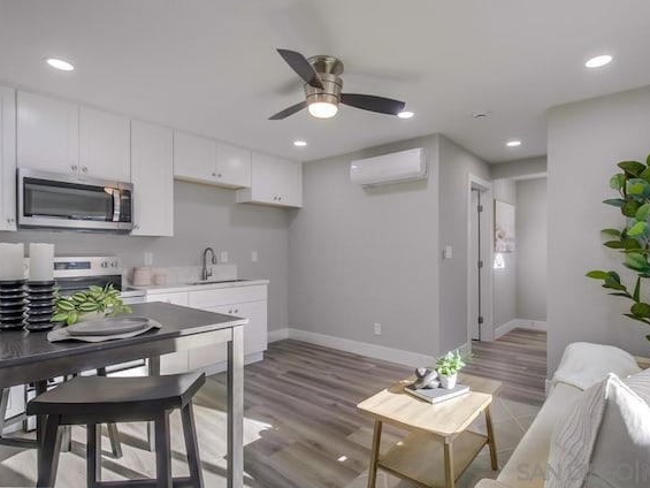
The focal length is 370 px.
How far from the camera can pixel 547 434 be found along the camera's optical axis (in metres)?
1.53

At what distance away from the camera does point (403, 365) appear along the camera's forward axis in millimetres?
3827

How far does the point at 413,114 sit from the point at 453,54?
3.12 feet

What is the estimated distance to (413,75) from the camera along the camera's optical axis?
96.3 inches

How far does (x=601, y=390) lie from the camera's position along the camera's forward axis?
2.55ft

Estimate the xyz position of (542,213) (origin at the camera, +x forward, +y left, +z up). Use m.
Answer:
(5.51, -3.27, 0.46)

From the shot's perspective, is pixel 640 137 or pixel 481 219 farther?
pixel 481 219

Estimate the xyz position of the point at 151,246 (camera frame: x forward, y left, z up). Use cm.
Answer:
(371, 175, -3)

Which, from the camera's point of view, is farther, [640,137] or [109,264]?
[109,264]

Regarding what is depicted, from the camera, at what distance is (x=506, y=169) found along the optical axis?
15.7 ft

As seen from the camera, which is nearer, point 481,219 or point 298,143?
point 298,143

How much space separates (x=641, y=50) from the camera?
2.13 meters

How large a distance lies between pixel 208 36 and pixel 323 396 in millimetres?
2688

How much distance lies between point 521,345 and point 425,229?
2263 mm

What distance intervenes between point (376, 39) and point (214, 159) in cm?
237

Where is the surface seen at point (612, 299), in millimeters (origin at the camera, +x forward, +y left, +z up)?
(2699, -2118, -411)

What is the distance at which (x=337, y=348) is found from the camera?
444cm

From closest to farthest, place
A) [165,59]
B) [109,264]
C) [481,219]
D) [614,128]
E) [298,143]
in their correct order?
[165,59] < [614,128] < [109,264] < [298,143] < [481,219]

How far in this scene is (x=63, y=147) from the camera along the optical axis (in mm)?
2871

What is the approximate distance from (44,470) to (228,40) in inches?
82.7

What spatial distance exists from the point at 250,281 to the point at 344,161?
1.80m

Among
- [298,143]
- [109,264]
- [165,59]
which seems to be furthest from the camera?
[298,143]

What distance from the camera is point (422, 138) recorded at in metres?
3.76
